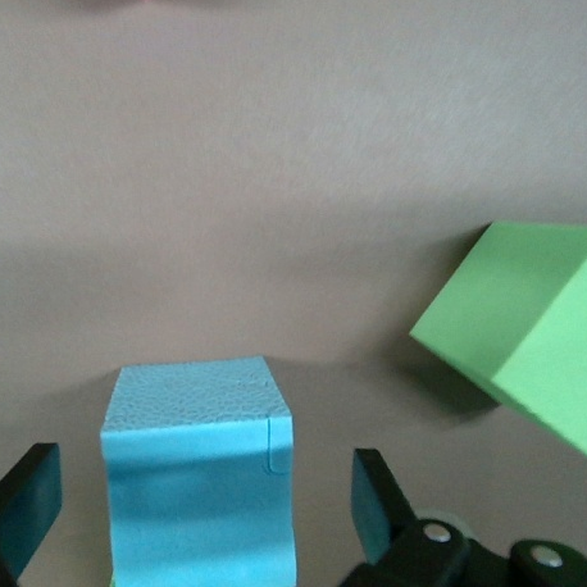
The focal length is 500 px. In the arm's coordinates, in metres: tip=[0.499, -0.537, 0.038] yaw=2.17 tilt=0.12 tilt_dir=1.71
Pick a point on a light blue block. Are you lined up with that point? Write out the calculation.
Light blue block: pixel (196, 433)
Going straight down, the gripper lands at: (207, 472)
Offset right in the picture ~ -0.004 m
Offset up in the picture ~ 0.023 m
Picture right, in the arm's axes = (cos(yaw), sin(yaw)) = (cos(2.17), sin(2.17)) = (-0.564, 0.826)
Picture up, in the arm's axes = (-sin(yaw), cos(yaw)) = (-0.826, -0.564)
Move = offset right * picture right + offset up * picture up = -0.004 * (-0.564, 0.826) + 0.023 * (-0.826, -0.564) = (-0.017, -0.016) m
Goal = tip + move = (0.499, -0.537) + (-0.017, -0.016) = (0.482, -0.553) m
Distance to move = sqrt((-0.017)**2 + (-0.016)**2) = 0.023 m
Lined up (within 0.02 m)? 0.023 >= 0.02, so no
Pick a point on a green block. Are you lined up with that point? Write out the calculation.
Green block: pixel (537, 318)
Going straight down, the gripper lands at: (207, 472)
Offset right in the picture ~ 0.107 m
Offset up in the picture ~ 0.050 m
Picture right, in the arm's axes = (cos(yaw), sin(yaw)) = (cos(2.17), sin(2.17)) = (-0.564, 0.826)
Picture up, in the arm's axes = (-sin(yaw), cos(yaw)) = (-0.826, -0.564)
Move = offset right * picture right + offset up * picture up = 0.107 * (-0.564, 0.826) + 0.050 * (-0.826, -0.564) = (-0.102, 0.060) m
Goal = tip + move = (0.499, -0.537) + (-0.102, 0.060) = (0.397, -0.477) m
Distance to move = sqrt((-0.102)**2 + 0.060**2) = 0.118 m
Lined up (within 0.02 m)? 0.118 >= 0.02, so no
